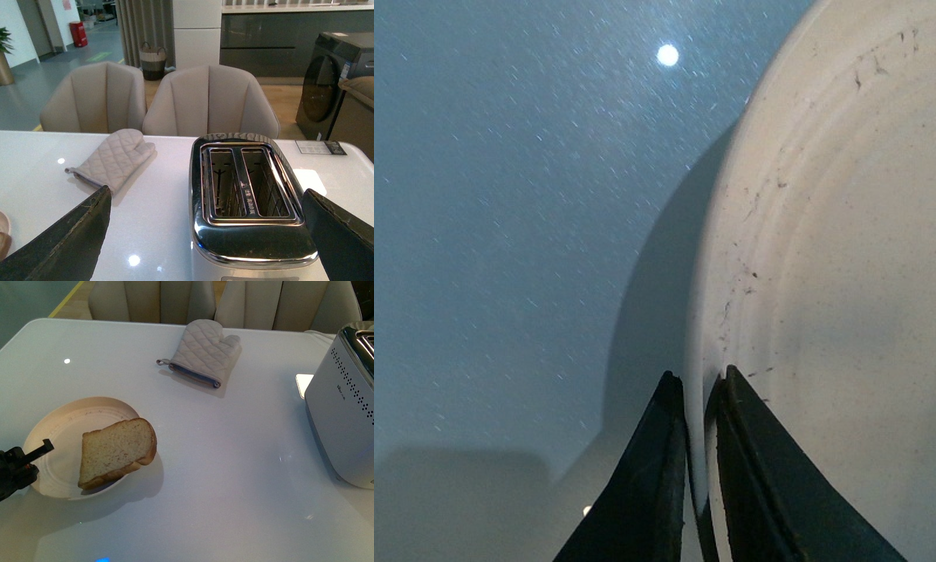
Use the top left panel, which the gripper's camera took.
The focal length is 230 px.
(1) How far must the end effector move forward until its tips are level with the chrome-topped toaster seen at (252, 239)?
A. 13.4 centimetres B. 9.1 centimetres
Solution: B.
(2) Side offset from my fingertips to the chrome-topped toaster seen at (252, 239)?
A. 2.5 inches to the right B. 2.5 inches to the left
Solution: A.
